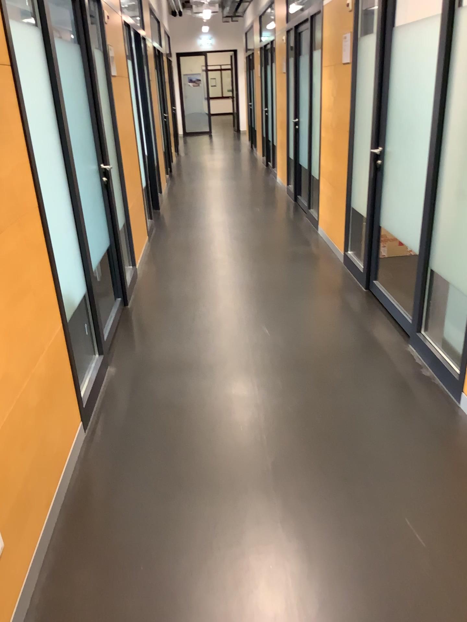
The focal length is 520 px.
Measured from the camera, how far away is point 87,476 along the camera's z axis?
2.16 metres

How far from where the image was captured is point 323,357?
301 centimetres

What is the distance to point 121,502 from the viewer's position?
201cm

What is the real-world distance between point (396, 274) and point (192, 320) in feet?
5.16

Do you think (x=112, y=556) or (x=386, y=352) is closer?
(x=112, y=556)

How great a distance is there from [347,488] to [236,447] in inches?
20.5

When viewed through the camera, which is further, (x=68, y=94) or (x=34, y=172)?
(x=68, y=94)

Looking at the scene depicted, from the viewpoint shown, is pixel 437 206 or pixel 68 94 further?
pixel 68 94

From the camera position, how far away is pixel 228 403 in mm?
2617

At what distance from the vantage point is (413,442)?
2250mm

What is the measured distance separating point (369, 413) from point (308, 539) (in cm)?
83

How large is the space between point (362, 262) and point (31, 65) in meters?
2.77

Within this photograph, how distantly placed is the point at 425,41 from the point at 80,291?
3.59m

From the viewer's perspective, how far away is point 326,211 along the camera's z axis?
4.77m

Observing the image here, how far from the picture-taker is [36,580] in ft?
5.54

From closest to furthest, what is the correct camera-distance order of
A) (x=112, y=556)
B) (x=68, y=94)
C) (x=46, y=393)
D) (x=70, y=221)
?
(x=112, y=556), (x=46, y=393), (x=70, y=221), (x=68, y=94)

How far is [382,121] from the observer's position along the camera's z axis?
144 inches

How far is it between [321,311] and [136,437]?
1.72 meters

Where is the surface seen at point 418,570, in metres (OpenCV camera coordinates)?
(0.60, 0.86, 1.67)

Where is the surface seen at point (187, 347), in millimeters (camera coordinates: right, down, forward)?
(-279, 268, 3191)

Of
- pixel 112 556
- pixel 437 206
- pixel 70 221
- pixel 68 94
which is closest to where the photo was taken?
pixel 112 556

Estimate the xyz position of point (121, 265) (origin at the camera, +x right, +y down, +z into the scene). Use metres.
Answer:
(-0.86, -0.31, 4.02)

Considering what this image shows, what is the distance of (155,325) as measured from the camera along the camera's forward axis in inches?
138
